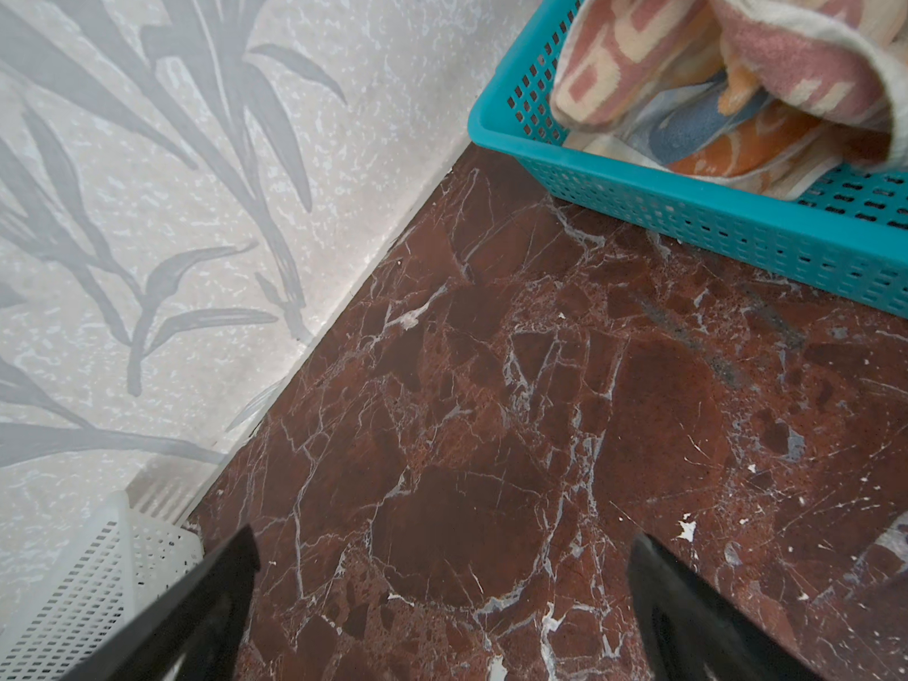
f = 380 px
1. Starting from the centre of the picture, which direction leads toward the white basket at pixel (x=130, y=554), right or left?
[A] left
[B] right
A
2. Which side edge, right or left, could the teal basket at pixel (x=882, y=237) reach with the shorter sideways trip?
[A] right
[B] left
A
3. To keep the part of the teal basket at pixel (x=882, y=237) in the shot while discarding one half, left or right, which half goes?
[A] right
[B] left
B
